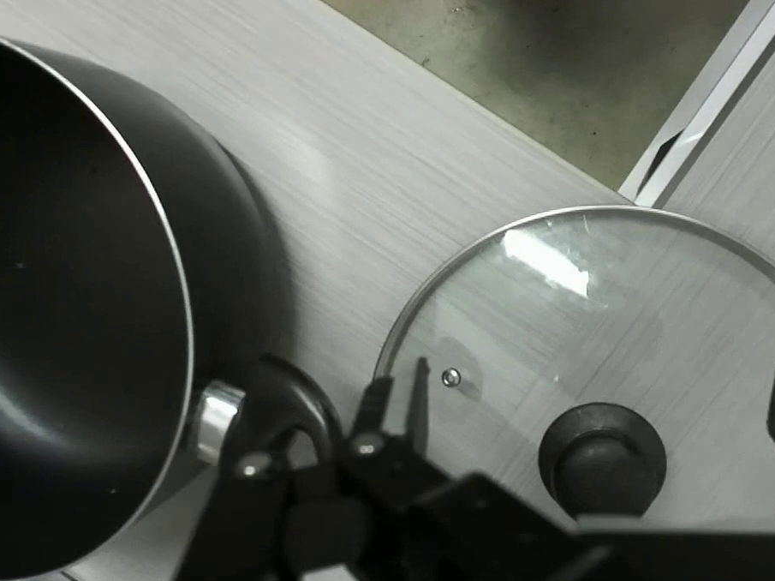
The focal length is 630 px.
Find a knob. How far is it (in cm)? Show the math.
Pixel: (606, 464)
Opposite edges: (538, 460), (666, 459)
Apparent span = sqrt((666 - 538)^2 + (460 - 459)^2) = 128 px
True span ≈ 5.8 cm
Distance = focal length * true span / apparent span = 630 * 5.8 / 128 = 28.5 cm
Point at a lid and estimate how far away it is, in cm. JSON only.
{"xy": [649, 309], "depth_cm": 31.3}
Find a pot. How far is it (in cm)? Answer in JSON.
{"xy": [58, 284], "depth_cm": 36.4}
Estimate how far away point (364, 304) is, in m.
0.337
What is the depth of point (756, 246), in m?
0.300
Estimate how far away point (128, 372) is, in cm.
36.5
